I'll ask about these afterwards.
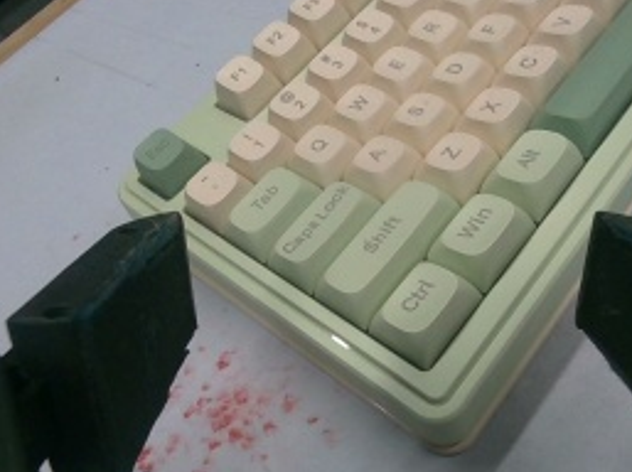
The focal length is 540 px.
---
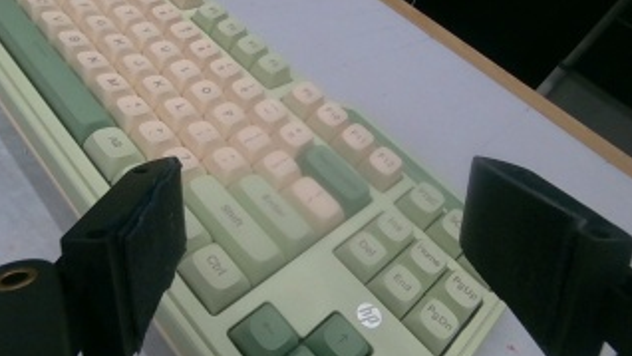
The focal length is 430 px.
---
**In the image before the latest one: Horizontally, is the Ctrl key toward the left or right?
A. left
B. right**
B

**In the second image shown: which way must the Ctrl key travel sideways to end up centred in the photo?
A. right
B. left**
A

